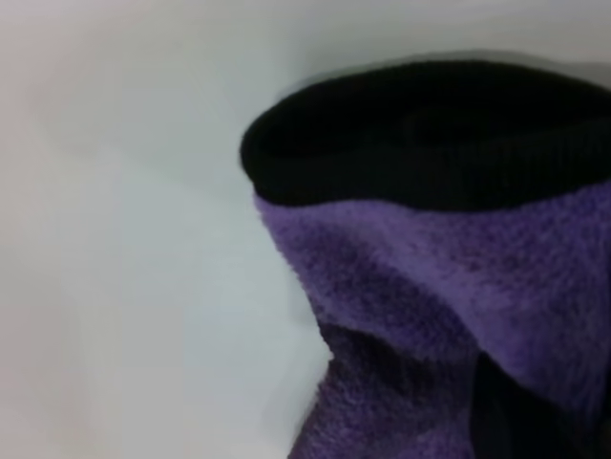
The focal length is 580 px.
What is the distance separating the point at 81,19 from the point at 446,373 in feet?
0.36

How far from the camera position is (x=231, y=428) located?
159 mm

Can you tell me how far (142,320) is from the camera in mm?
148

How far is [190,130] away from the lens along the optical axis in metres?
0.12

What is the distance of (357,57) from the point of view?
106 mm

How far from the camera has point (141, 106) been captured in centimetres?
12.0

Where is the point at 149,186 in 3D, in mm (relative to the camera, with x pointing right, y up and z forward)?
(-33, 11, 129)

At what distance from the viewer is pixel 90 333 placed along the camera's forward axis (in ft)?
0.51

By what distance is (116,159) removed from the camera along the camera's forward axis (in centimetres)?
12.8

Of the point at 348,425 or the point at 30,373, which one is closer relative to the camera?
the point at 348,425

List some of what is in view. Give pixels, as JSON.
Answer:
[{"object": "purple rag", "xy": [448, 288]}]

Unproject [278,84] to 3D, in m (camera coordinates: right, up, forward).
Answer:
(-0.004, 0.029, 0.111)

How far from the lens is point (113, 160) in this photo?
128mm

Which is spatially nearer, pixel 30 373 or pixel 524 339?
pixel 524 339

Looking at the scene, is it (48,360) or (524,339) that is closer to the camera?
(524,339)

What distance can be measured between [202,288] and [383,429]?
2.23 inches
